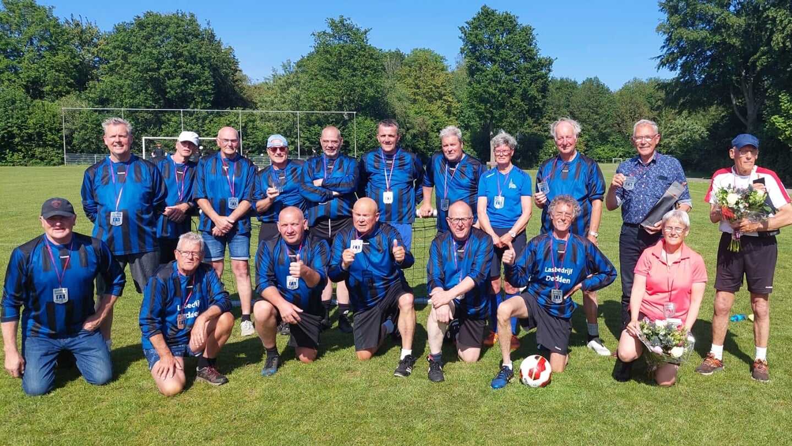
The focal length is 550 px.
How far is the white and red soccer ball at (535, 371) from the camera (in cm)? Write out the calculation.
Edges: (535, 354), (535, 387)
Actual span ≈ 28.1 cm
Span in pixels = 387 − 354 = 33 px
Depth = focal length × actual span / span in pixels = 550 × 28.1 / 33 = 468.3 cm
